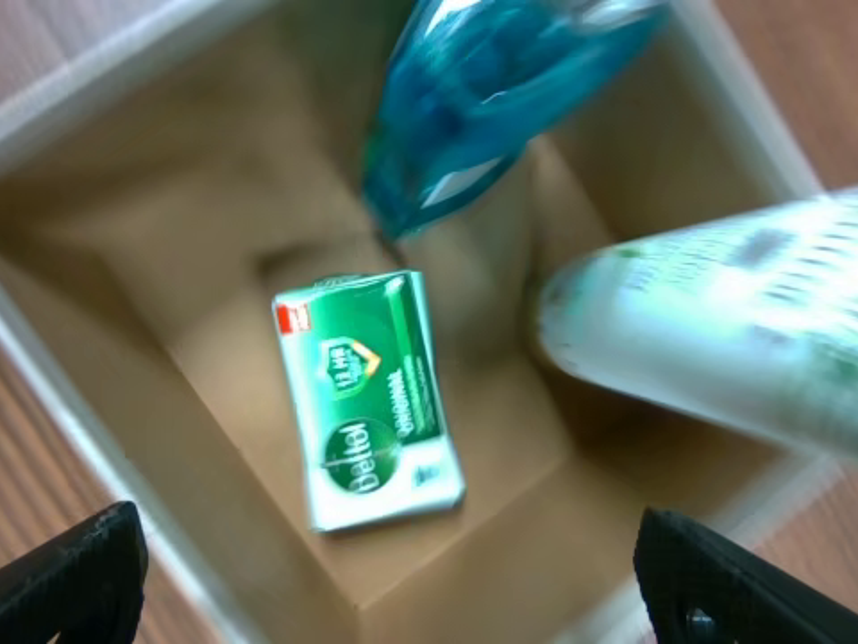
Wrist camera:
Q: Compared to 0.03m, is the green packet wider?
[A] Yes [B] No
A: [A]
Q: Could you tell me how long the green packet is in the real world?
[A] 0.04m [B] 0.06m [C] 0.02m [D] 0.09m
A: [D]
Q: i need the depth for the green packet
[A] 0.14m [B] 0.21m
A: [B]
